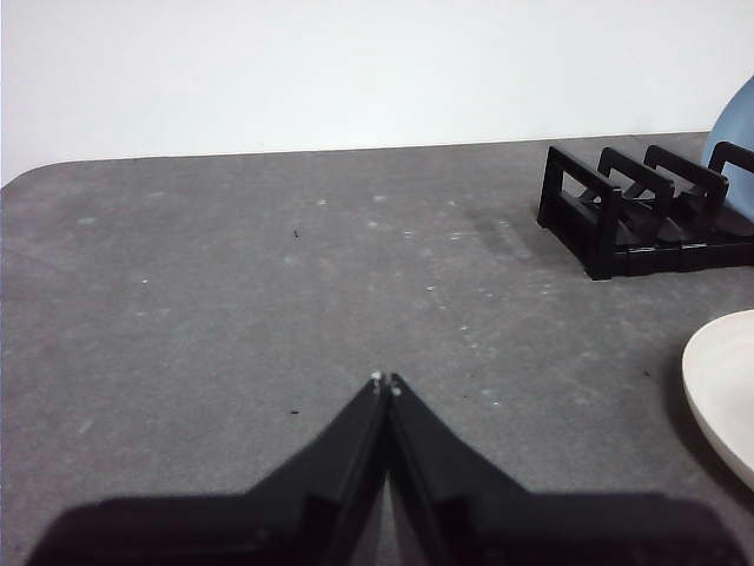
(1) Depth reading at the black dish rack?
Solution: Along the camera's viewing axis, the black dish rack is 42.4 cm out.
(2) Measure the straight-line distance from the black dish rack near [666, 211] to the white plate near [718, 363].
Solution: The Euclidean distance from the black dish rack near [666, 211] to the white plate near [718, 363] measures 14.7 cm.
